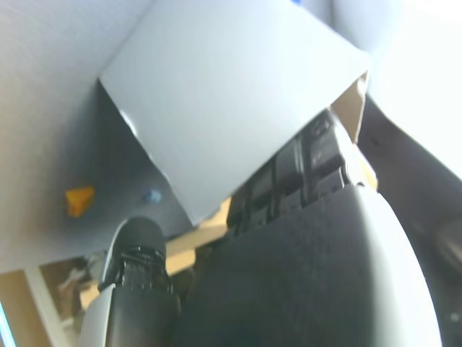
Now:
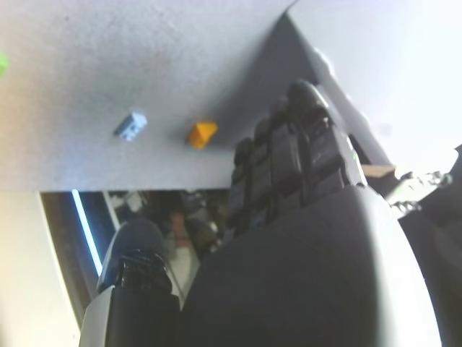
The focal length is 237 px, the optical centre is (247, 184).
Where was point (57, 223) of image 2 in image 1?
out of view
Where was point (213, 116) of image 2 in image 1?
[83, 181]
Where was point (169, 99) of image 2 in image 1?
[7, 178]
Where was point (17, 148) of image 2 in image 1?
out of view
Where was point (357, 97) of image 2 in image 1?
[158, 158]
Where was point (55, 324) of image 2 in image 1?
out of view
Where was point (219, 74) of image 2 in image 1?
[58, 145]
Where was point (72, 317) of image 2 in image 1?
out of view
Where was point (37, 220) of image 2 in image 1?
out of view
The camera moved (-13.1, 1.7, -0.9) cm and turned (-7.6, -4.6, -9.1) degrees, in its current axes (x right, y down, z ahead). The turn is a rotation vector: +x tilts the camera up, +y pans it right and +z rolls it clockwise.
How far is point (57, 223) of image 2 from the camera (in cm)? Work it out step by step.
Same point in image 1: out of view, so can't triangulate
Depth by eye ≈ 48.6 cm
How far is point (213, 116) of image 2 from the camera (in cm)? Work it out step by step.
Same point in image 1: (83, 181)
Lens distortion: small
Without the rotation = (83, 181) rotated by (7.6, 4.6, 9.1) degrees = (112, 127)
Parallax in x = 112 - 213 = -101 px
Pixels from centre = 112 - 247 = -135 px
Depth = (focal length × move right - pixels from centre × move ahead) / parallax = (237 × (-13.1) - (-135) × (-0.9)) / (-101) = (-3104.7 - 121.5) / (-101) = -3226.2 / (-101) = 31.9 cm
